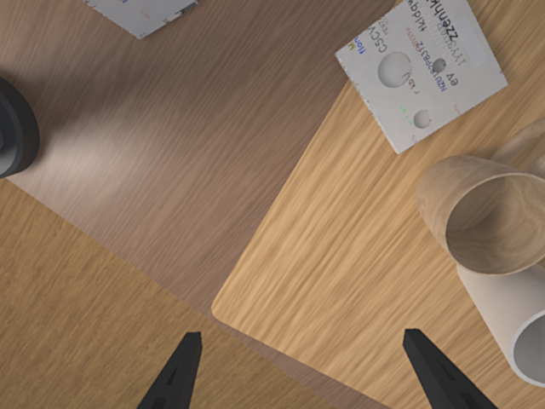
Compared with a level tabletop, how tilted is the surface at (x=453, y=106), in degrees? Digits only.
0
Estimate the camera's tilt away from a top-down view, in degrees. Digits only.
21
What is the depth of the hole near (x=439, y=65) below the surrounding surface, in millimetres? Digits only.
6
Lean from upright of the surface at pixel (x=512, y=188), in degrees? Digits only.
4
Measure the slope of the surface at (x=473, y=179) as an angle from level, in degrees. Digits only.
89
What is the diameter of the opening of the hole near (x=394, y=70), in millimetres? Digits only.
24
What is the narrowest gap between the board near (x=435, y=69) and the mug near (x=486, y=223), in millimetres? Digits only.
25
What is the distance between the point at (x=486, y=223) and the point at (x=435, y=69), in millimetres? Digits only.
127
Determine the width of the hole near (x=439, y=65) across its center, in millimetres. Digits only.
9
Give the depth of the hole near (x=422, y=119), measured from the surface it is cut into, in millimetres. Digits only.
5
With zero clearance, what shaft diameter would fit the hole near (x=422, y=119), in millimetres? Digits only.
13
